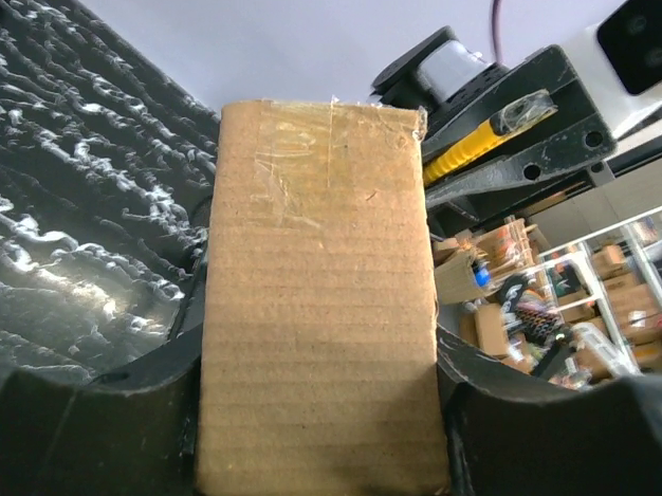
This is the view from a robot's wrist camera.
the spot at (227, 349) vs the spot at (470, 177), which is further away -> the spot at (470, 177)
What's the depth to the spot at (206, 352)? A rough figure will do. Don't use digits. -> eight centimetres
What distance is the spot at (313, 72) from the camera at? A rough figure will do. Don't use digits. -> seventy-nine centimetres
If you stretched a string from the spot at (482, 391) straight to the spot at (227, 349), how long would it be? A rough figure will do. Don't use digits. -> five centimetres
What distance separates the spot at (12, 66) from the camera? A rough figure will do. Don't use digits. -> fifty-three centimetres
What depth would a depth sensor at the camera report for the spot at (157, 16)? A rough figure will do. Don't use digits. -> seventy-two centimetres
